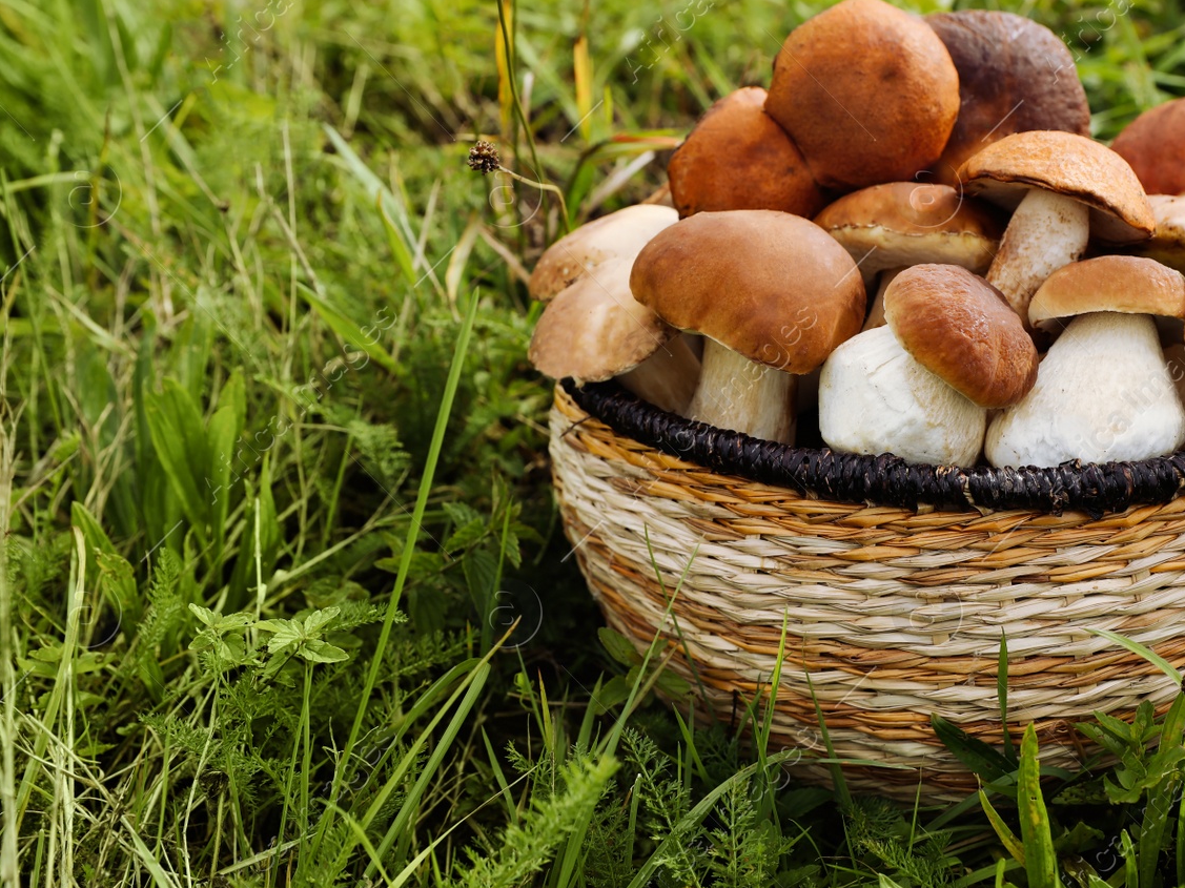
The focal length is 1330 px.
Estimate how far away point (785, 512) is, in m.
0.461
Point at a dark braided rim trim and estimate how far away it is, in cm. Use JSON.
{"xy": [965, 481], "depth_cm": 44.0}
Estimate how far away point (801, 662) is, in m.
0.484
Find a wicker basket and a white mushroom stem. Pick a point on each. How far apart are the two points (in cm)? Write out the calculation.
Wicker basket: pixel (968, 581), depth ≈ 45.1 cm
White mushroom stem: pixel (1095, 399), depth ≈ 47.2 cm
Difference in the image plane ≈ 7.8 cm
Depth difference = 47.2 − 45.1 = 2.1 cm
Distance = √(difference in the image plane² + depth difference²) = √(7.8² + 2.1²) = 8.1 cm
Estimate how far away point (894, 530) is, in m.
0.451
